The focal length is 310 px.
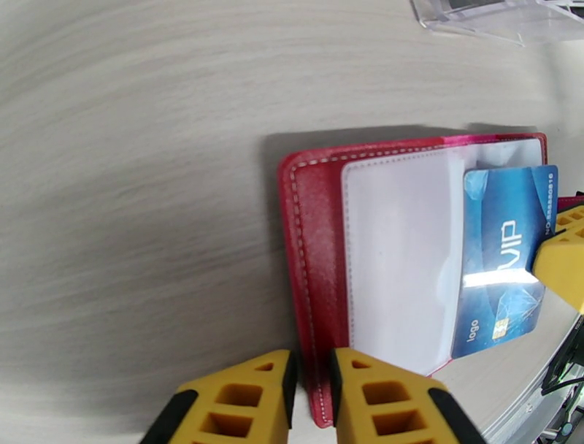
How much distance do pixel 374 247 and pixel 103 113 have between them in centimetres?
8.5

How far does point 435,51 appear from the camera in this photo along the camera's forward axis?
0.097 metres

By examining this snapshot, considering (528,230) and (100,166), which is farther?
(528,230)

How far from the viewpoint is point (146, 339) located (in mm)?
73

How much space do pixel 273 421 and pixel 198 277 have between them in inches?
1.65

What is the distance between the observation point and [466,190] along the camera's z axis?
3.89 inches

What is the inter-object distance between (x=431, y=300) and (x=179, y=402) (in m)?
0.090

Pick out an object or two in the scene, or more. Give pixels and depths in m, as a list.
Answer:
- blue credit card (504, 255): 0.104 m

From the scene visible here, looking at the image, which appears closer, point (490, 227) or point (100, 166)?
point (100, 166)

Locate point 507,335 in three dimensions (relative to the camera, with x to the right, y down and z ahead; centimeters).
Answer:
(10.2, 5.8, 11.5)

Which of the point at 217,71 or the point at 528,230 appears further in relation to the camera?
the point at 528,230

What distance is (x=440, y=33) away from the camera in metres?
0.098

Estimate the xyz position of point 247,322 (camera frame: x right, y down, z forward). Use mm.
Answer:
(-15, 30, 84)

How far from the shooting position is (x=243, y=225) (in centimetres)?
8.0

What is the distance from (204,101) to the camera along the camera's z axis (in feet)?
0.234

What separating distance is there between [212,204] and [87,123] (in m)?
0.041

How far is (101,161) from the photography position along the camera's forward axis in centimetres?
6.3

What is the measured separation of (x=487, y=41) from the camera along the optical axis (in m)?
0.110
